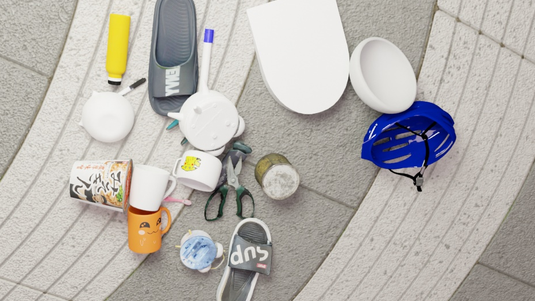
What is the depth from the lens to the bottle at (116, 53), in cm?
110.6
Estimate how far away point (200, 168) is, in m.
1.157
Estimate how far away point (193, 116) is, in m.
1.177
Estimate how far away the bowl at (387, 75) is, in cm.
116.4
